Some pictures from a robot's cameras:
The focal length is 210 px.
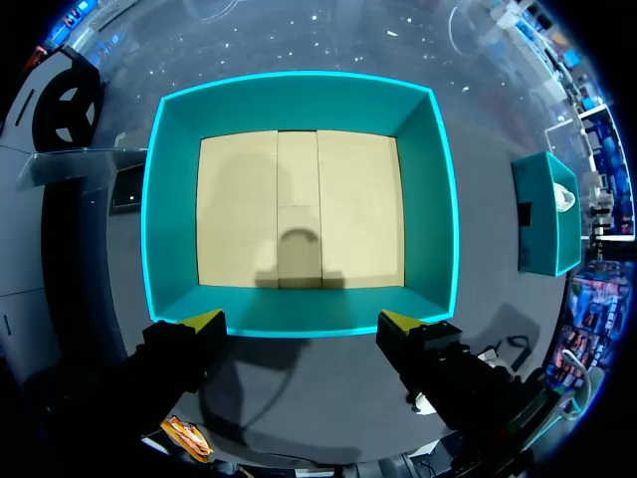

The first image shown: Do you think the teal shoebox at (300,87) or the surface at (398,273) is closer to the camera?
teal shoebox at (300,87)
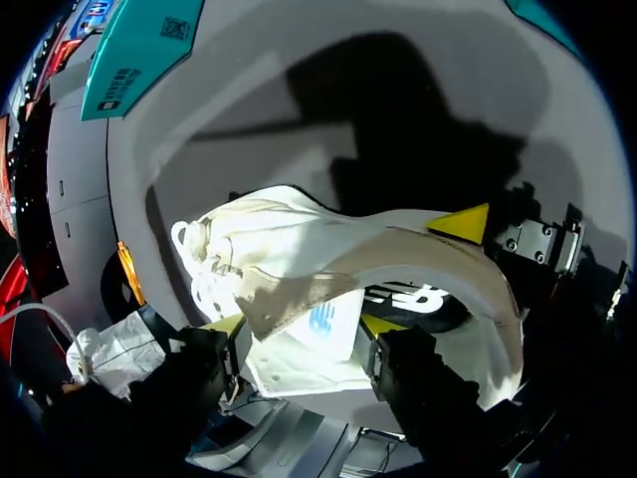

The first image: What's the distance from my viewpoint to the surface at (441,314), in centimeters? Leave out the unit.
20.6
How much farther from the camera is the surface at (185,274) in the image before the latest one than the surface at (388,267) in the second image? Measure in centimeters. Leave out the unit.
21.1
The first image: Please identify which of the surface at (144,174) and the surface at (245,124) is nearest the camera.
surface at (144,174)
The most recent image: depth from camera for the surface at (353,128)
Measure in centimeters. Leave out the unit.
14.0
